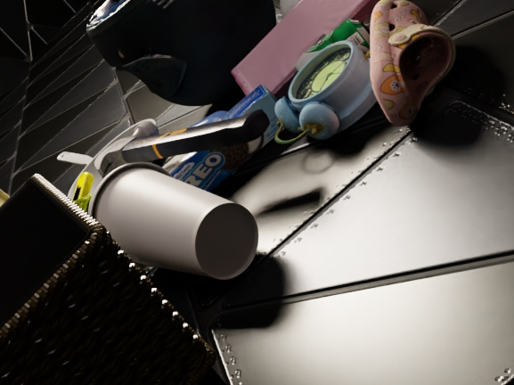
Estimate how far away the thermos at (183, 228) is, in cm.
94.3
